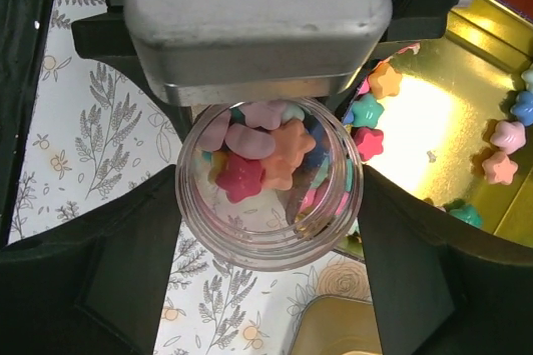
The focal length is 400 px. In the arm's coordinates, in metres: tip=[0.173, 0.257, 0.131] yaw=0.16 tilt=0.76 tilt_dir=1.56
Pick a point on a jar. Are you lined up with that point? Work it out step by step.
Jar: pixel (279, 229)
Where the gripper would land if it went straight down: (257, 151)
Error right in the picture ≈ 0.007 m
Error up in the picture ≈ -0.031 m
Picture right, in the arm's axes = (cos(yaw), sin(yaw)) = (cos(0.16), sin(0.16)) = (0.987, 0.159)
Picture up, in the arm's axes = (-sin(yaw), cos(yaw)) = (-0.159, 0.987)
Move = error right × picture right + error up × picture up = 0.007 × (0.987, 0.159) + (-0.031) × (-0.159, 0.987) = (0.012, -0.029) m
Target = tip + move = (0.173, 0.257) + (0.012, -0.029) = (0.185, 0.228) m
Length of the move = √(0.012² + (-0.029)²) = 0.031 m
Lined up (within 0.02 m)? 0.031 ≥ 0.02, so no
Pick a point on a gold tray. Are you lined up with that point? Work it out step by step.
Gold tray: pixel (461, 86)
Where the gripper would land if it went straight down: (257, 151)
Error right in the picture ≈ 0.154 m
Error up in the picture ≈ 0.029 m
Picture right, in the arm's axes = (cos(yaw), sin(yaw)) = (cos(0.16), sin(0.16)) = (0.987, 0.159)
Picture up, in the arm's axes = (-sin(yaw), cos(yaw)) = (-0.159, 0.987)
Move = error right × picture right + error up × picture up = 0.154 × (0.987, 0.159) + 0.029 × (-0.159, 0.987) = (0.147, 0.053) m
Target = tip + move = (0.173, 0.257) + (0.147, 0.053) = (0.320, 0.310) m
Length of the move = √(0.147² + 0.053²) = 0.156 m
Lined up (within 0.02 m)? 0.156 ≥ 0.02, so no
